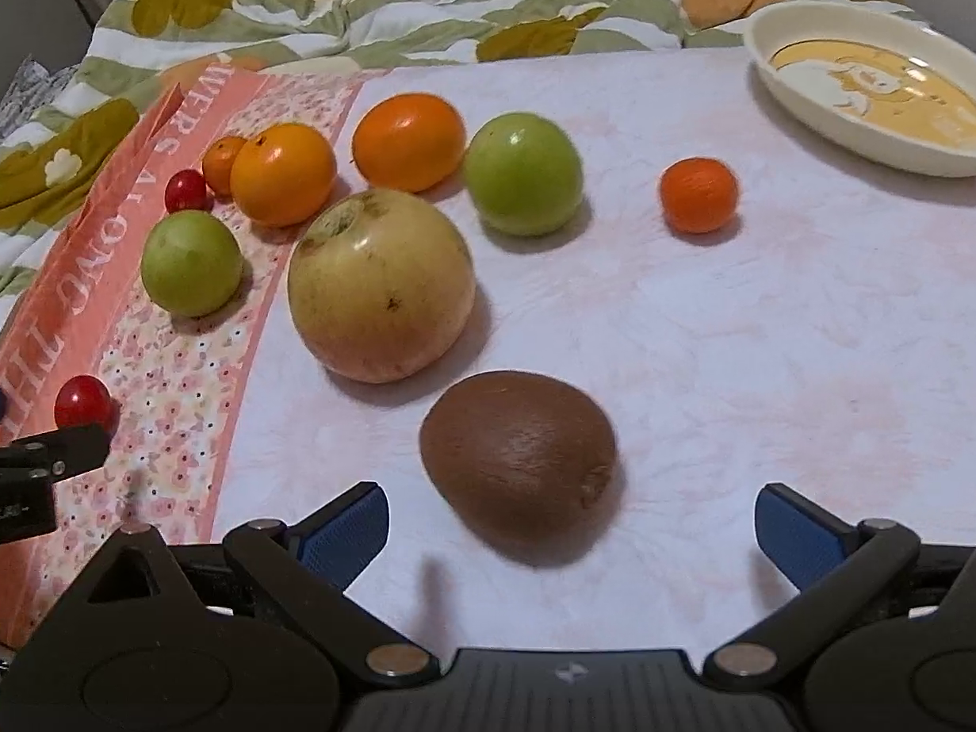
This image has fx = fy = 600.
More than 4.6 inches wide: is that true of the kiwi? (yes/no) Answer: No
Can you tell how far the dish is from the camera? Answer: Its depth is about 13.2 inches.
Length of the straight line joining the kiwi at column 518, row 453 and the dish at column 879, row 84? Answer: About 13.8 inches.
